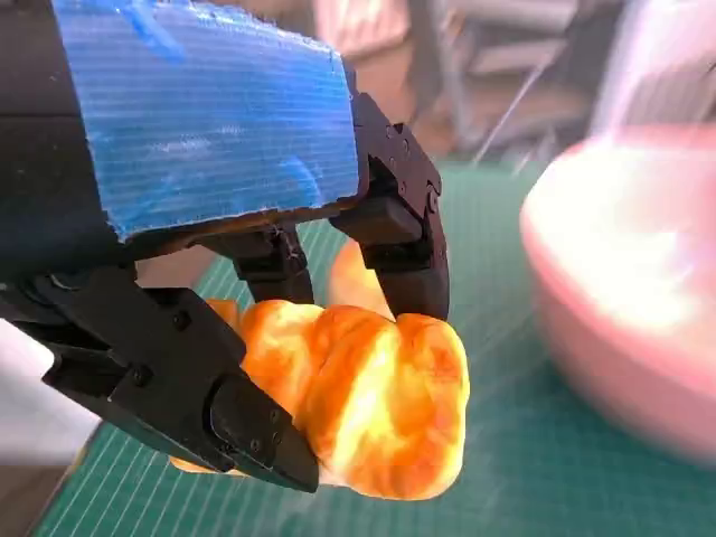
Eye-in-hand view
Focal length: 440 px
Distance between the bowl located at (627, 290) and point (463, 75) please Answer: It's about 101.3 cm.
How far does the camera sit from point (567, 165)? Answer: 25.1 cm from the camera.
Point (670, 178) to point (476, 358), how far? Answer: Roughly 16.4 cm.
